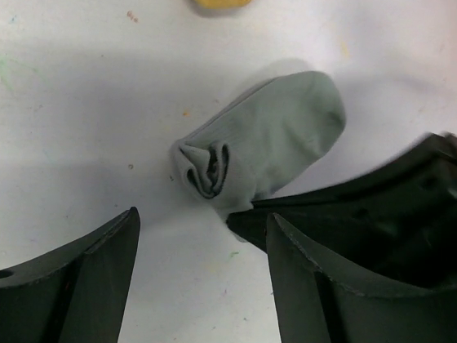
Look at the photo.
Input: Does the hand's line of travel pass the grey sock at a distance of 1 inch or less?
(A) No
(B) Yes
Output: (A) No
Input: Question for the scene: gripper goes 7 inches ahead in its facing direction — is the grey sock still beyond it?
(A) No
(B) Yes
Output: (A) No
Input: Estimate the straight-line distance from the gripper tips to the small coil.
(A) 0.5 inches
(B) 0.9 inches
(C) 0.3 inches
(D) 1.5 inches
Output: (D) 1.5 inches
